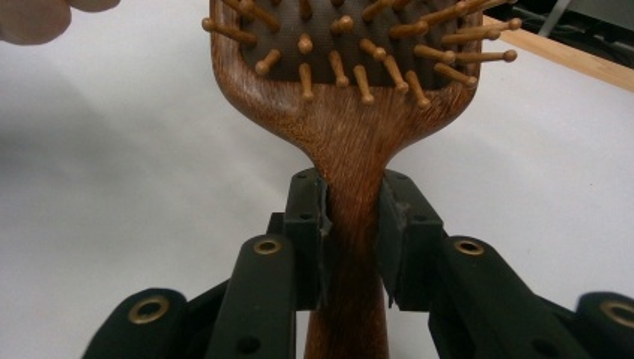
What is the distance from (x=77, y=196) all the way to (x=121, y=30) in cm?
21.0

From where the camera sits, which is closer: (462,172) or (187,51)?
(462,172)

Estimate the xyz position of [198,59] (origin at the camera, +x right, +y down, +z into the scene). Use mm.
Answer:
(-111, -113, 304)

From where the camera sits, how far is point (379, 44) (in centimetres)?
8.2

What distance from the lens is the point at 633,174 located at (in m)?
0.241

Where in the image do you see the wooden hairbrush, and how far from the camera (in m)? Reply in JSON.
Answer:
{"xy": [352, 141], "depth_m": 0.084}

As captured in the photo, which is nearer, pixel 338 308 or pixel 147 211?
pixel 338 308

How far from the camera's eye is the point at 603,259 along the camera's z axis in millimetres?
195

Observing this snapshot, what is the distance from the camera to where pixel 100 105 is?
0.257m

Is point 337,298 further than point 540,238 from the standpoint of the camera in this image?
No

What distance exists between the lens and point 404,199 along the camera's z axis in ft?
0.258

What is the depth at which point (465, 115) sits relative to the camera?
0.273 m

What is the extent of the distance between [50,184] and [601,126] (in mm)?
422

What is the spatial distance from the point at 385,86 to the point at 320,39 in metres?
0.020

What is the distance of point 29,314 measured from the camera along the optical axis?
0.524 ft

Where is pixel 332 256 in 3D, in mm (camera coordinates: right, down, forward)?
(4, 20, 84)

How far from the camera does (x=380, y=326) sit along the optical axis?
0.082 meters

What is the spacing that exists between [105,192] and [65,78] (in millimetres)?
142
